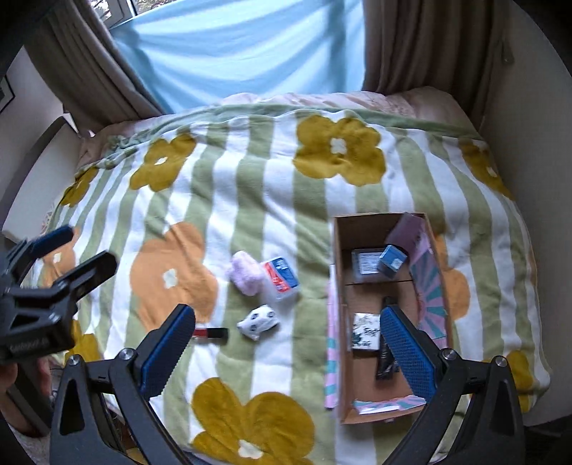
The surface at 454,286 is farther from the camera than the surface at 412,370 by 285 mm.
The distance between the lens and the bed at 271,186 is 483 mm.
From the camera, the surface at 288,349 is more distant than the surface at 355,410 by 136 mm.
The picture puts the surface at 243,78 at a depth of 796 mm.
